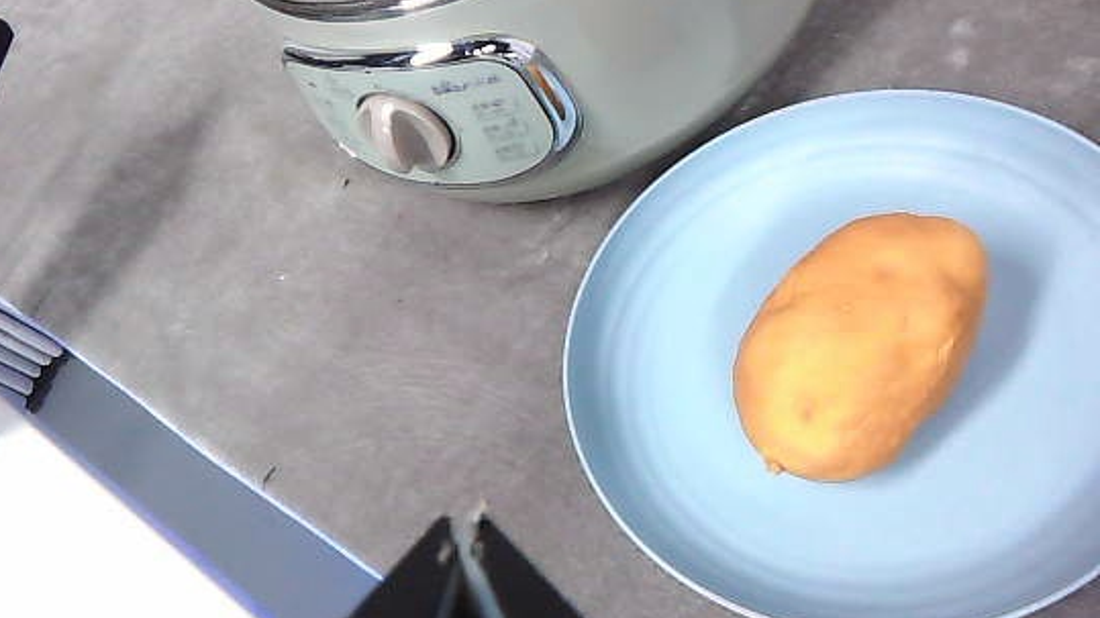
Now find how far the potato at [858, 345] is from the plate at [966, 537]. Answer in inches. about 2.9 in
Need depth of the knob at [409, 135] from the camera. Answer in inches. about 13.7 in
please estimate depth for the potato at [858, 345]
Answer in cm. about 27.3 cm
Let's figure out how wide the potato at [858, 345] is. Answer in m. about 0.059 m
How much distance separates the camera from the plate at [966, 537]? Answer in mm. about 288 mm
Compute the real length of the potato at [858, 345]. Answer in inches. about 3.7 in
